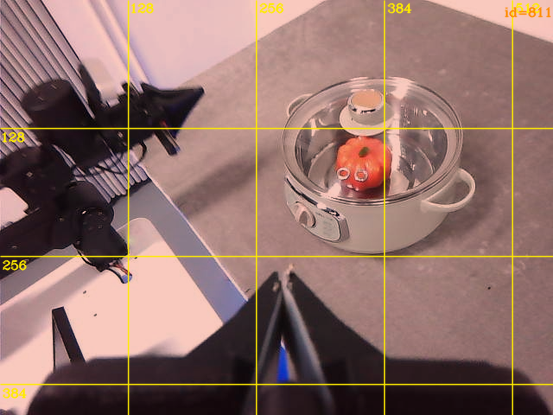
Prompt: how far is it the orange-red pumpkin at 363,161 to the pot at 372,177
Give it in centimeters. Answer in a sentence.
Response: distance from the orange-red pumpkin at 363,161 to the pot at 372,177 is roughly 2.6 cm

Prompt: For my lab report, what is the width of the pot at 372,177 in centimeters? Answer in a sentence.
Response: In reality, the pot at 372,177 is 23.7 cm wide.

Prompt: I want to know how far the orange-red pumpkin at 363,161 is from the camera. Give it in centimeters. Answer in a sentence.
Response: By my estimate, the orange-red pumpkin at 363,161 is 54.7 cm from the camera.

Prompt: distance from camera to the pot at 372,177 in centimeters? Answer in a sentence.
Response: In camera coordinates, the pot at 372,177 has a depth of 54.9 cm.

